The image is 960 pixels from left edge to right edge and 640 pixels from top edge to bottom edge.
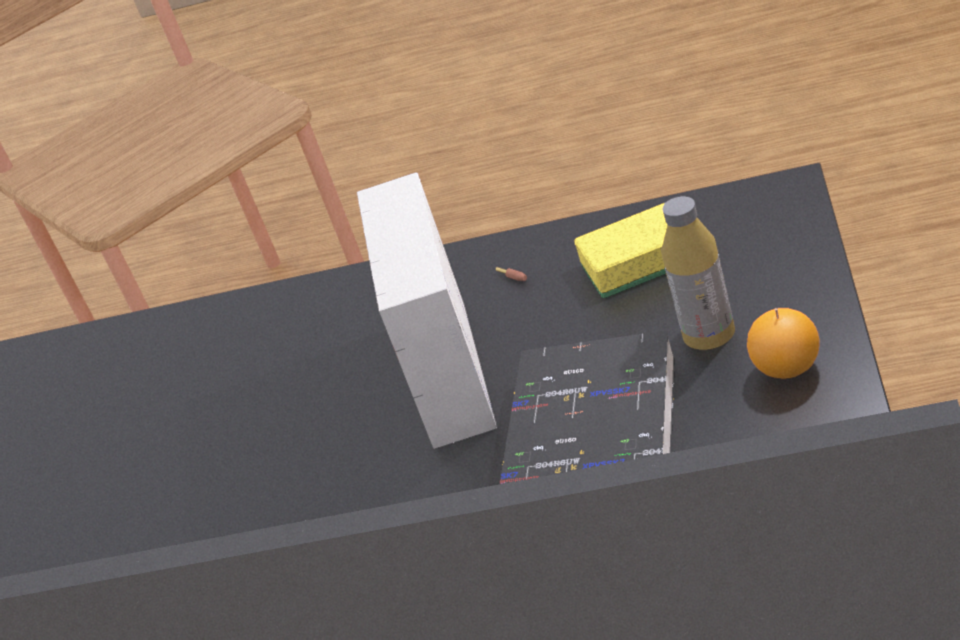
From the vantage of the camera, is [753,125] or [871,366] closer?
[871,366]

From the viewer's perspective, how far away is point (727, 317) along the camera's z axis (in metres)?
1.473

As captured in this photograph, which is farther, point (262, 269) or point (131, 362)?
point (262, 269)

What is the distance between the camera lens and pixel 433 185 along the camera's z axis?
10.308ft

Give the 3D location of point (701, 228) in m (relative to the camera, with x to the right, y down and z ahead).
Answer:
(0.204, -0.084, 1.423)

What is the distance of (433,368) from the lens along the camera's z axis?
4.673 ft

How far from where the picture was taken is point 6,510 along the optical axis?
1.588 meters

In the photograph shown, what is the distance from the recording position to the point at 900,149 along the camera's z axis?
278.6 cm

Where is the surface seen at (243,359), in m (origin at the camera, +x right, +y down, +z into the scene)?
(-0.258, 0.043, 1.687)

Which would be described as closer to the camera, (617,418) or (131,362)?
(617,418)

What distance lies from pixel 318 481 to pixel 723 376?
15.67 inches

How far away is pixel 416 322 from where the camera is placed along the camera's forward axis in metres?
1.393

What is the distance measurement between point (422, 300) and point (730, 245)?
388 millimetres

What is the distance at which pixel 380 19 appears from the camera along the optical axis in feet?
12.662

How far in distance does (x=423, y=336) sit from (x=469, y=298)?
0.263 meters

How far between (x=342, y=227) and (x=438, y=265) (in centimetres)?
126.3

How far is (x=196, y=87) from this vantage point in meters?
2.709
